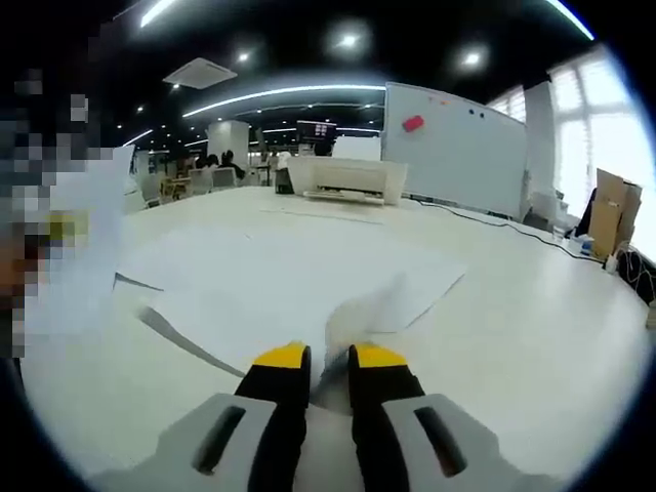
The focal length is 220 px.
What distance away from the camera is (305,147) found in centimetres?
294.7

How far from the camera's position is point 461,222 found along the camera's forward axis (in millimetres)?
561

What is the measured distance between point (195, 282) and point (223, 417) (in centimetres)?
17.5

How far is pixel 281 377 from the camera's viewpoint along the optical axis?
71mm

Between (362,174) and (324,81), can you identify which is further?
(324,81)

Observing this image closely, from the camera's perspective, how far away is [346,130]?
4.90 m

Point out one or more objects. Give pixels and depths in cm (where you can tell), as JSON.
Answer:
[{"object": "whiteboard", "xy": [461, 144], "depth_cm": 86.0}, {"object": "cardboard box", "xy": [615, 210]}, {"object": "white table", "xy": [533, 318]}, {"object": "white printer", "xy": [343, 176], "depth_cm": 73.2}]

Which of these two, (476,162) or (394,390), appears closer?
(394,390)

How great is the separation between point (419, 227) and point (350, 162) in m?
0.36

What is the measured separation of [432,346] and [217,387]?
138 mm

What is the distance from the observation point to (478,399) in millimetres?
80

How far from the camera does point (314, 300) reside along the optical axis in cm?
17.9

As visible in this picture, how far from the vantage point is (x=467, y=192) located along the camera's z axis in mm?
939

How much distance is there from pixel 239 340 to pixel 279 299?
0.06m

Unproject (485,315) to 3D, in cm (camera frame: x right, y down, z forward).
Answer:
(14.7, 6.2, 15.7)

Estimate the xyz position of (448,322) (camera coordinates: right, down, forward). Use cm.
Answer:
(9.9, 6.1, 15.2)

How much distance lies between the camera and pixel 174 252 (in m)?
0.25

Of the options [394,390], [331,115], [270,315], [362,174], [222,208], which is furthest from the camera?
[331,115]
